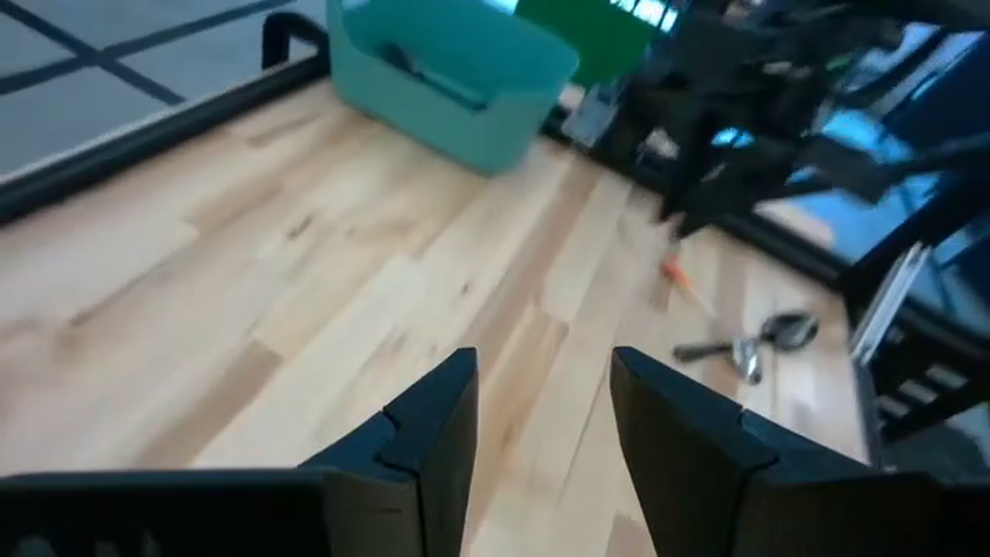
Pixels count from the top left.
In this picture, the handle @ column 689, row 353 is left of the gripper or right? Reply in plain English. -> From the hand's current position, the handle @ column 689, row 353 is to the right.
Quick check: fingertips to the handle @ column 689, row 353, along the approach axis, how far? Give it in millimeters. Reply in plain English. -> The handle @ column 689, row 353 lies ahead of the gripper tips, along the gripper axis, by 354 millimeters.
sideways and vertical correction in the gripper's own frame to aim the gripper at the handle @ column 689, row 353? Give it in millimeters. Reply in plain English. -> The alignment correction needed for the handle @ column 689, row 353 in the gripper frame is 179 millimeters right and 183 millimeters down.
